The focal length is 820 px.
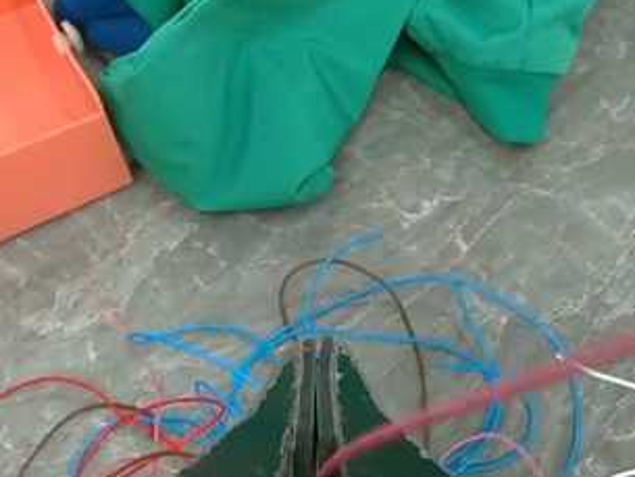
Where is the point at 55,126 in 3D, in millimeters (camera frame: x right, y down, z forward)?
(-154, -66, 481)

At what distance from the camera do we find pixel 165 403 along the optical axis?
1.233 feet

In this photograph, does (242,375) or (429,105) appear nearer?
(242,375)

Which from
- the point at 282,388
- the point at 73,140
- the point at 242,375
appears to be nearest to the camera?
the point at 282,388

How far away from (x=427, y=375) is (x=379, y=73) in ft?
0.56

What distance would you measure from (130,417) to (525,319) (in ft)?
0.62

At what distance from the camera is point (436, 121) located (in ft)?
1.51

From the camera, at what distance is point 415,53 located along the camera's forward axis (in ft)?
1.55

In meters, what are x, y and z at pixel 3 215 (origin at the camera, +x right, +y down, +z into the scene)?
(-0.162, -0.012, 0.423)

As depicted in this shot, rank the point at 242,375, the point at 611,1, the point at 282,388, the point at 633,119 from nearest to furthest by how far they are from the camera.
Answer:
1. the point at 282,388
2. the point at 242,375
3. the point at 633,119
4. the point at 611,1

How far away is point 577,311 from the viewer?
384 millimetres

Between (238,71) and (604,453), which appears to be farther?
(238,71)

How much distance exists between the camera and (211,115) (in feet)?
1.32

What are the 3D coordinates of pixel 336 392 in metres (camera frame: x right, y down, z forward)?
(0.003, 0.022, 0.114)

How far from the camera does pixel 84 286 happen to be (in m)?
0.42

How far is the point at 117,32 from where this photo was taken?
1.599 ft

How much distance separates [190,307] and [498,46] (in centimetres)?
20.1

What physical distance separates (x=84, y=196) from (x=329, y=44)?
6.07 inches

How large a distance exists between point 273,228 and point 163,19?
0.402 feet

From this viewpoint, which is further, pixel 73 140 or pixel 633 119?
pixel 633 119

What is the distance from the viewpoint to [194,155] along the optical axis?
1.333 feet

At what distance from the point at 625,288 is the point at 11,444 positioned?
29.7 centimetres

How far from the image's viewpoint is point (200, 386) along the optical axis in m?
0.38
